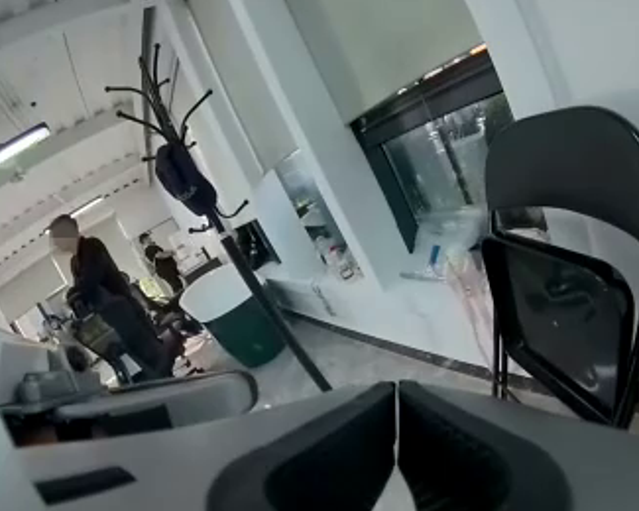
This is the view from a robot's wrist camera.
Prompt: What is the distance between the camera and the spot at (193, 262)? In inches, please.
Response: roughly 167.4 in

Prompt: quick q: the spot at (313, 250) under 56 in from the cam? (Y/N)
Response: N

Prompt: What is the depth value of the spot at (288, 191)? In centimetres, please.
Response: roughly 221.1 cm

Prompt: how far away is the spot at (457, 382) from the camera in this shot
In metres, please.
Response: roughly 1.125 m

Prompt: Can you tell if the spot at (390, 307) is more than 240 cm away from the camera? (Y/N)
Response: N

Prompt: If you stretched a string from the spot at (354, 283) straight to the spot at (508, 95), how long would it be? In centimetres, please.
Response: roughly 116.8 cm

